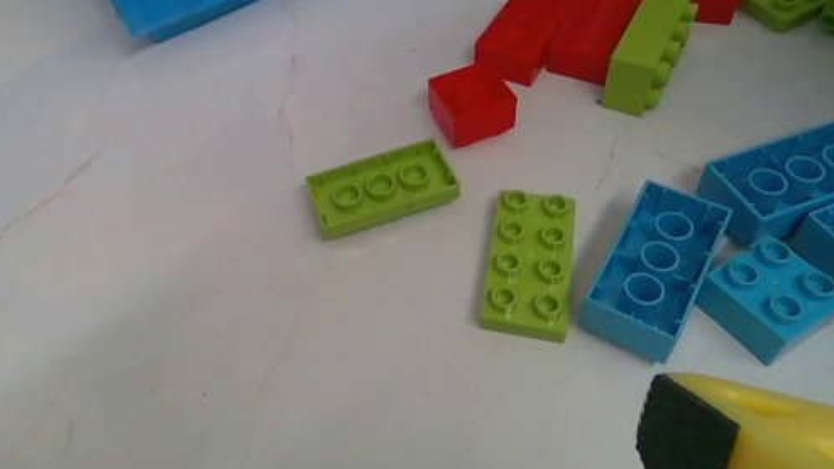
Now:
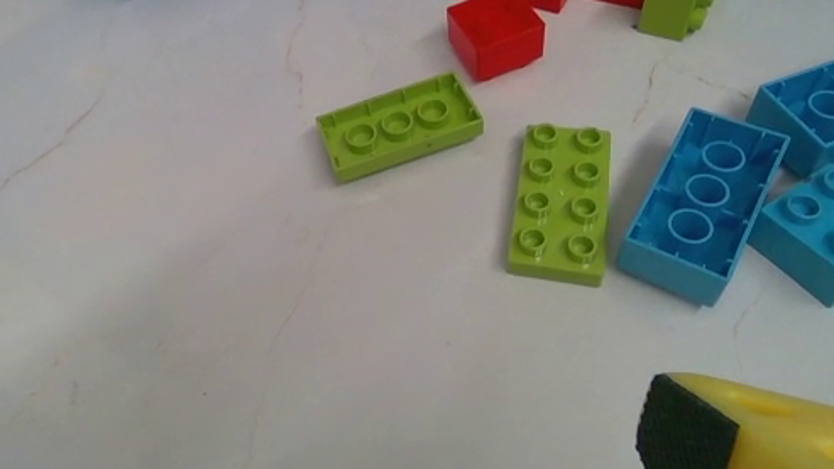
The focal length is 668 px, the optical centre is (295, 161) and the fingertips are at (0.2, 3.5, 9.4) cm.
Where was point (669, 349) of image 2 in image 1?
[627, 402]
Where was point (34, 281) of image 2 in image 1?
[32, 326]
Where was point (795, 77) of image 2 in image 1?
[738, 155]
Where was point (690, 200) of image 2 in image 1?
[645, 265]
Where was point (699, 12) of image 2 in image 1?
[655, 92]
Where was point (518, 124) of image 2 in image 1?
[492, 188]
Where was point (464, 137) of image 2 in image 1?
[442, 200]
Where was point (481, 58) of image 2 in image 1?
[458, 126]
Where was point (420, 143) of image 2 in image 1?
[402, 204]
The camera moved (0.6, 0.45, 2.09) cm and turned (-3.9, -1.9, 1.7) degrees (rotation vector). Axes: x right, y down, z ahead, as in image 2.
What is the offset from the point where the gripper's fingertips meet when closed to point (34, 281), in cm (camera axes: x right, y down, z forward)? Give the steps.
In image 1: (32, 326)
Lens distortion: small
With the camera's turn undone = (32, 326) rotated by (3.9, 1.9, -1.7) degrees = (65, 284)
Disparity in x = 65 - 34 = 31 px
Pixels from centre = 65 - 295 = -230 px
Depth = (focal length * move right - pixels from centre * move ahead) / disparity = (668 * 0.6 - (-230) * 2.09) / 31 = (400.8 - (-480.7)) / 31 = 881.5 / 31 = 28.4 cm
Right of the camera = (x - centre x) * depth / focal length = (34 - 295) * 28.4 / 668 = -11.1 cm
Down from the camera = (y - centre y) * depth / focal length = (281 - 161) * 28.4 / 668 = 5.1 cm
From the fingertips = (right, down, depth) - fingertips = (-11.1, 5.1, 28.4) - (0.2, 3.5, 9.4) = (-11.3, 1.6, 19.0) cm
Would the fingertips close on that exact spot? no
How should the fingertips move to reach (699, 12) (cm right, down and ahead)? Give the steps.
In image 1: (655, 92)
Lens distortion: small
With the camera's turn undone = (655, 92) rotated by (3.9, 1.9, -1.7) degrees = (685, 33)
Disparity in y = 33 - 12 = 21 px
Pixels from centre = 33 - 161 = -128 px
Depth = (focal length * move down - pixels from centre * move ahead) / disparity = (668 * 0.45 - (-128) * 2.09) / 21 = (300.6 - (-267.52)) / 21 = 568.12 / 21 = 27.1 cm
Right of the camera: about 16.6 cm
Down from the camera: about -6.1 cm
From the fingertips = (right, down, depth) - fingertips = (16.6, -6.1, 27.1) - (0.2, 3.5, 9.4) = (16.4, -9.6, 17.7) cm
Would the fingertips close on that exact spot? no
